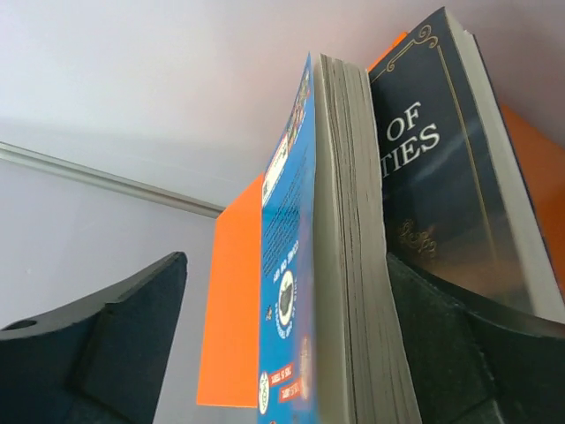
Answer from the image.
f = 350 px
Estimate depth: pixel (237, 321). Answer in mm. Digits only.

348

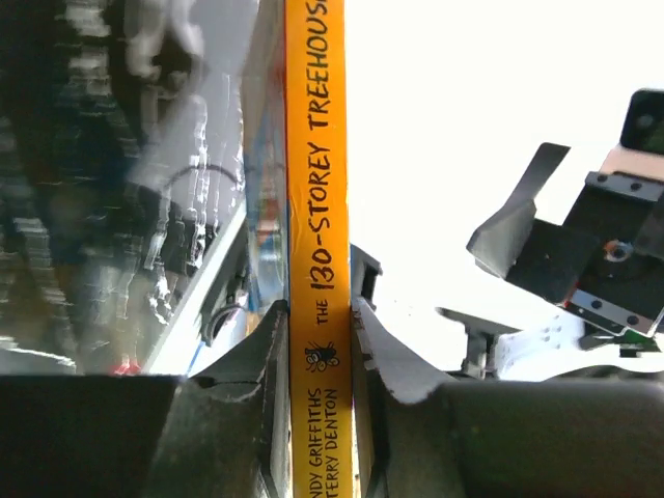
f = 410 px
Estimate depth: pixel (168, 225). Answer in mm. Digits only.

229

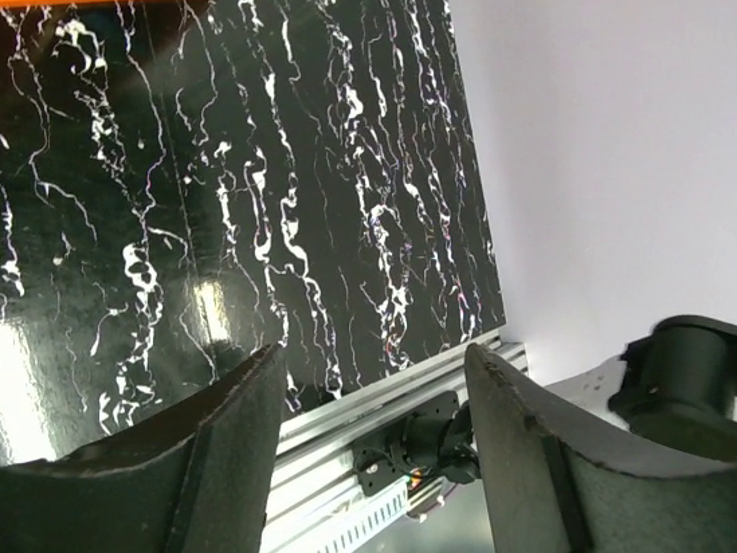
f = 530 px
Estimate depth: pixel (572, 487). Answer in mm. Digits only.

70

